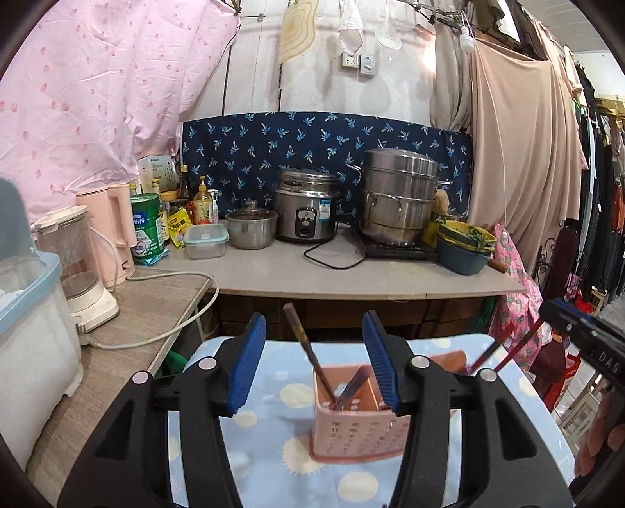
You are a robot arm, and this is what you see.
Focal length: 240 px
Between the pink holder at (362, 414) and the point at (135, 198), the one that comes first in depth is the pink holder at (362, 414).
The Euclidean distance from the point at (135, 198) to the dotted cloth at (274, 450) measures 74 centimetres.
From the camera's viewpoint, the closer of the point at (393, 303) and the point at (348, 378) is the point at (348, 378).
The dotted cloth at (274, 450) lies at roughly 24 centimetres from the camera.
Depth-wise, of the point at (508, 207) and the point at (400, 243), the nearer is the point at (400, 243).
The depth of the point at (329, 106) is 103 centimetres.
Relative to the camera, the point at (225, 200) sits at a depth of 112 centimetres.
